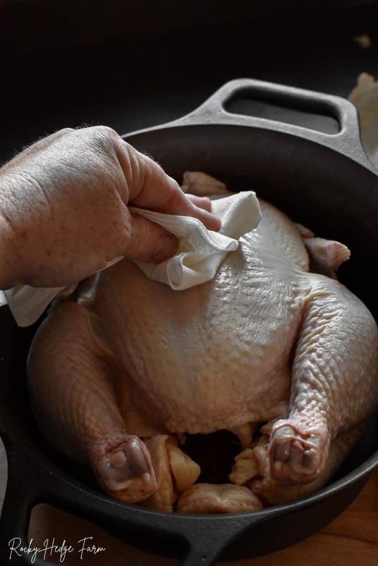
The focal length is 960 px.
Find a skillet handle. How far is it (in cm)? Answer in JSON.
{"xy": [284, 97], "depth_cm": 77.4}
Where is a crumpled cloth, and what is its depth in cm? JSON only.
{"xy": [172, 270], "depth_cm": 60.6}
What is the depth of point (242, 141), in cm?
74.6
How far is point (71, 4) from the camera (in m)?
0.988
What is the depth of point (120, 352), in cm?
61.9
